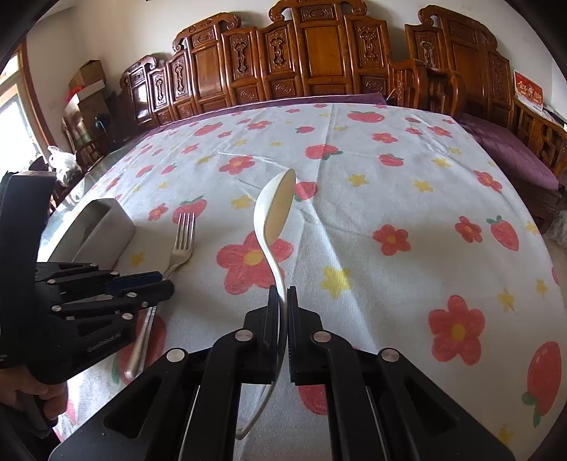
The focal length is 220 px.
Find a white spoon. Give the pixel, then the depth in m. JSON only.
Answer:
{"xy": [275, 209], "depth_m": 0.131}

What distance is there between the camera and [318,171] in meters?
0.262

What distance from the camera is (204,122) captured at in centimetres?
55.6

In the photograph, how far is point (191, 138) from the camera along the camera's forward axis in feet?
1.532

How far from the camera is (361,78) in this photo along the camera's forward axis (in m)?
0.831

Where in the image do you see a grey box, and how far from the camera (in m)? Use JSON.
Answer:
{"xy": [103, 220], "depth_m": 0.198}

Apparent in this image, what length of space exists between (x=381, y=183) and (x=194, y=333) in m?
0.242

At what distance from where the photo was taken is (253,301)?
162mm

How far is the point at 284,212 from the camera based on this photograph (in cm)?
13.6

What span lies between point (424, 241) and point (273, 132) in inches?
12.76

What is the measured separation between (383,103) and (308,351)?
100.2 cm

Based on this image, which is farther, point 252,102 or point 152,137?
point 252,102

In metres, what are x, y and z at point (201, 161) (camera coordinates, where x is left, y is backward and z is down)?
(0.145, -0.352, -0.139)

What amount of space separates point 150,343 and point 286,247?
15.0cm

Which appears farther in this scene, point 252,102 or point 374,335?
point 252,102

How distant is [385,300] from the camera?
0.467 ft

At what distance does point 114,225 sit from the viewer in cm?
21.5

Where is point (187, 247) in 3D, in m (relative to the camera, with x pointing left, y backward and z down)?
(0.099, -0.213, 0.009)

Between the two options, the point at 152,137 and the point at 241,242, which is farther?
the point at 152,137
